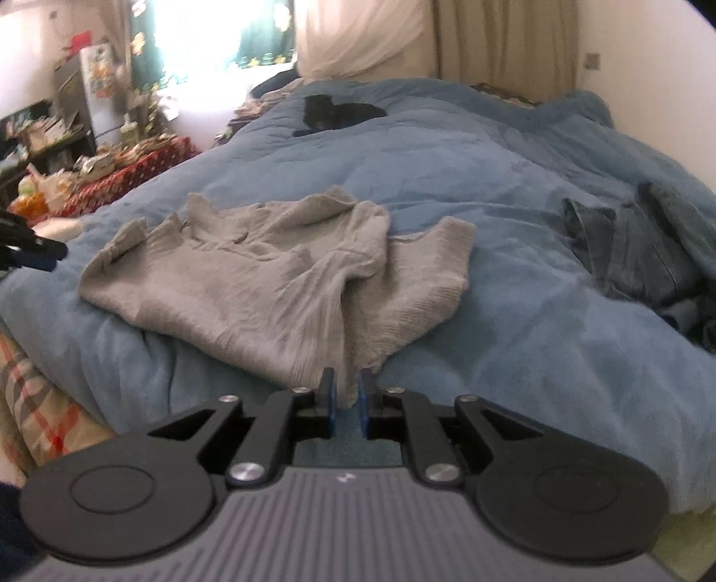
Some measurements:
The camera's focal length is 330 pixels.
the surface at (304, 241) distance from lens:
0.376 m
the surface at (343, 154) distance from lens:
0.664 m
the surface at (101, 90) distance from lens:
1.803 m
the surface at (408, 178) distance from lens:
0.484 m
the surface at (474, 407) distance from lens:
0.080 m
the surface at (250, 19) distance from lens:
1.537 m
